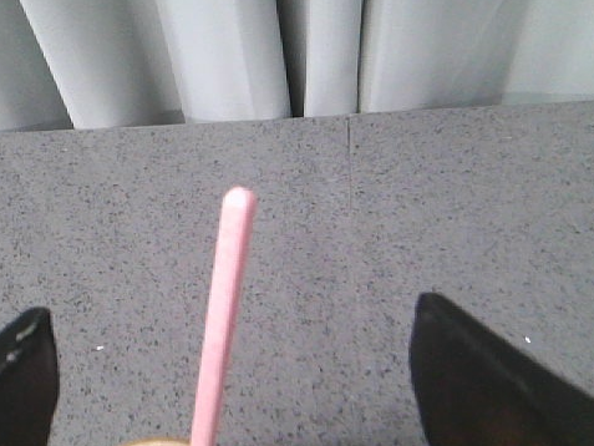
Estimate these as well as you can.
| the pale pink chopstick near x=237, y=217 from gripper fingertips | 44 mm |
